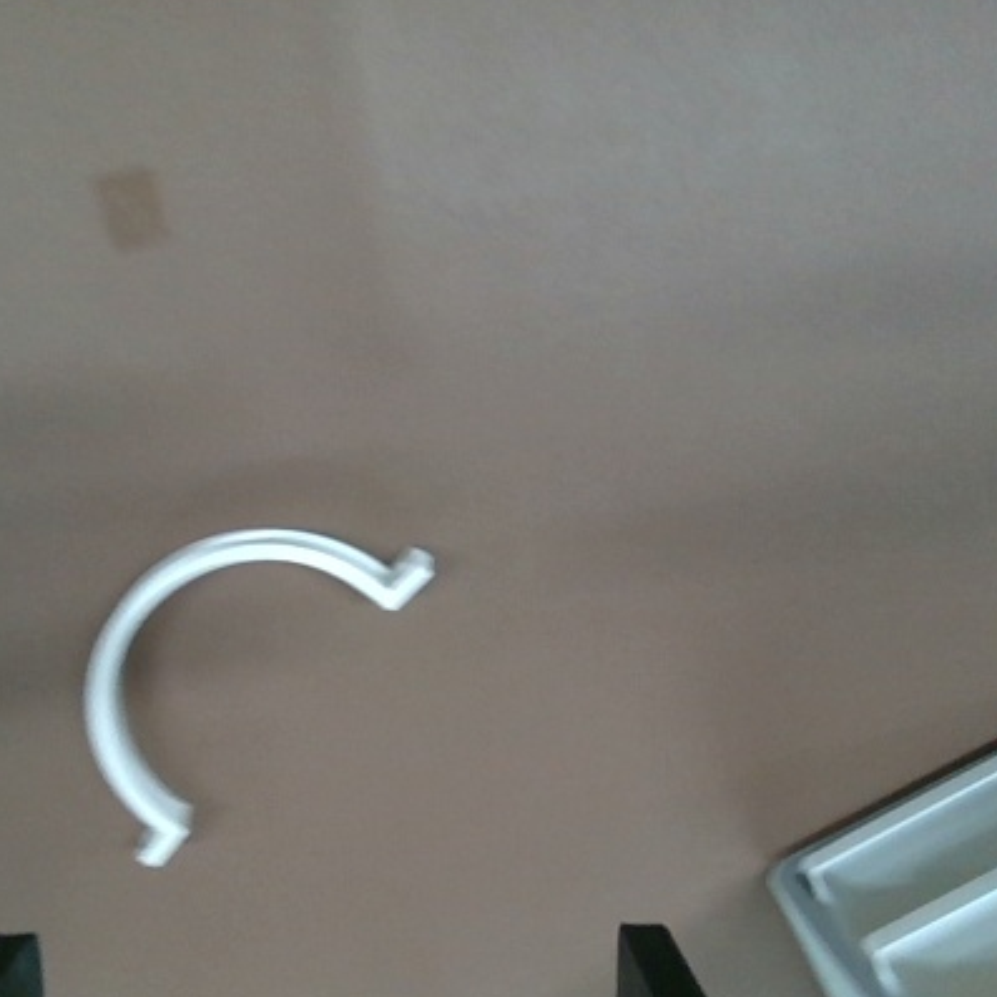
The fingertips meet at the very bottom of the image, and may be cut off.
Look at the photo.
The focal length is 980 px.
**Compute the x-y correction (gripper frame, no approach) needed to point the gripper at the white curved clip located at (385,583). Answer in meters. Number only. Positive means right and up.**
[0.005, 0.036]

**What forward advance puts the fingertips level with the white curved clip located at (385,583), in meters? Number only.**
0.283

